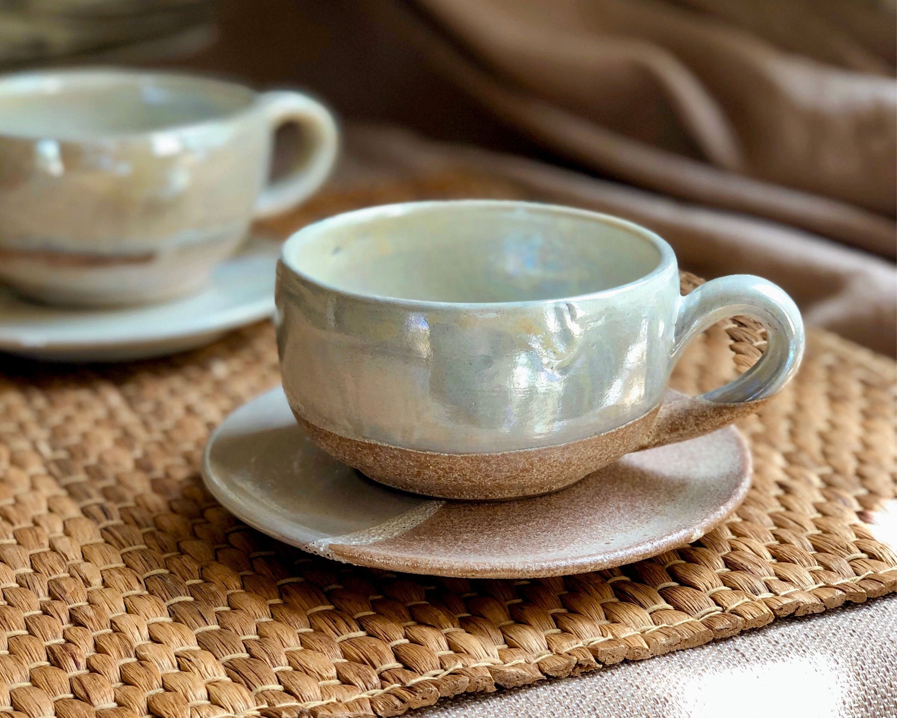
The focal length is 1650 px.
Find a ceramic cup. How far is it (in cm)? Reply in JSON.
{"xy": [502, 344], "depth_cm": 39.7}
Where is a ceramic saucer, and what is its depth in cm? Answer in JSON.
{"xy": [467, 531], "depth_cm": 41.2}
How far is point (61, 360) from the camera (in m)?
0.559
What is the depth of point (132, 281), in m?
0.570
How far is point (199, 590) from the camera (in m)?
0.420
